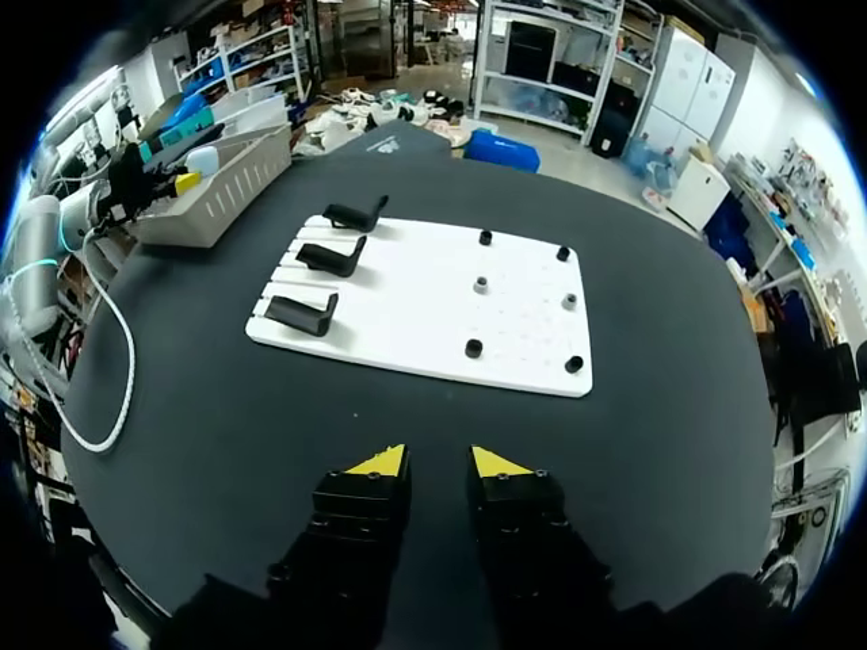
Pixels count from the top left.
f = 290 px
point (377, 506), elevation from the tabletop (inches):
5
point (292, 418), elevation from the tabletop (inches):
0
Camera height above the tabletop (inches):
8
